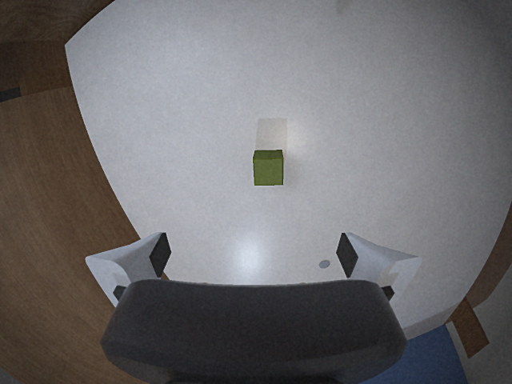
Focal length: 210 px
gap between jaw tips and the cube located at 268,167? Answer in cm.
Roughly 11.7 cm.

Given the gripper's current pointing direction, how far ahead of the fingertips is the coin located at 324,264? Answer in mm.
I'd say 145 mm.

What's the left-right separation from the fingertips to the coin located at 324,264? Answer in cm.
It's 11.8 cm right.

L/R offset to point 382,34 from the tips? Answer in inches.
Estimate: 6.0 in right.

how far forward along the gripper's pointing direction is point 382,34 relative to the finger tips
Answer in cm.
I'd say 13.3 cm.

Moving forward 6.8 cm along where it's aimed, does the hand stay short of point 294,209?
Yes.

